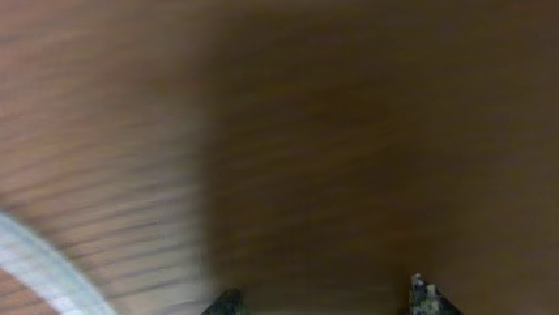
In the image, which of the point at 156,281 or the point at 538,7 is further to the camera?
the point at 156,281

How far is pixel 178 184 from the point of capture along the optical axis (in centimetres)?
10.0

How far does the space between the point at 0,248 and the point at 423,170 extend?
4.09 inches

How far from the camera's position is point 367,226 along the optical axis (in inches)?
3.70

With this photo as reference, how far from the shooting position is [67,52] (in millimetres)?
101

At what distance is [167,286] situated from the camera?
0.340 ft

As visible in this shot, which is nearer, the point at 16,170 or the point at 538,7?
the point at 538,7

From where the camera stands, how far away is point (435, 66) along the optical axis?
0.088 meters

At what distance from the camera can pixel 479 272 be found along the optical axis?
0.298 ft

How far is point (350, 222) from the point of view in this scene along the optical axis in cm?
9.4

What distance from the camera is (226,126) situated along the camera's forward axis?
0.317 feet

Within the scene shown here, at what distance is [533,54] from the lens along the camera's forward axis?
84 millimetres

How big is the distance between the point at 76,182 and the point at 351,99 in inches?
2.64

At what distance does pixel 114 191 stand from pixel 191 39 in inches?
1.55

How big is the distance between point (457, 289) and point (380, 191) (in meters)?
0.029

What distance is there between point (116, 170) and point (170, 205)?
1.5 cm

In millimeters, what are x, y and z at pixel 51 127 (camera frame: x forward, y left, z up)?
(103, 52, 7)

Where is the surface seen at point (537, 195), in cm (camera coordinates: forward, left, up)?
(8.7, -5.6, -0.8)

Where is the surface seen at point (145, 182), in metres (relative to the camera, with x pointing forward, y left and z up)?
(0.101, 0.031, -0.006)
